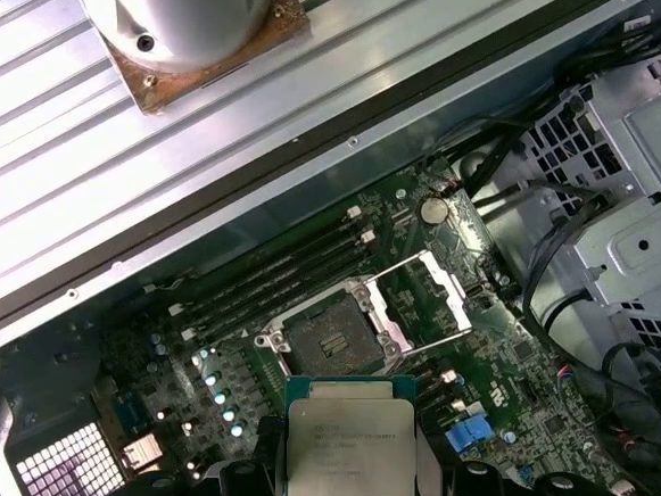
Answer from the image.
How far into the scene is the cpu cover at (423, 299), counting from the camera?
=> Approx. 338 millimeters
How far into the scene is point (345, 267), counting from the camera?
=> Approx. 338 millimeters
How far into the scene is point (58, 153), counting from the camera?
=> Approx. 373 millimeters
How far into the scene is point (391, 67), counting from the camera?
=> Approx. 374 millimeters
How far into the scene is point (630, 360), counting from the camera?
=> Approx. 349 millimeters
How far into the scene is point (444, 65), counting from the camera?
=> Approx. 198 millimeters
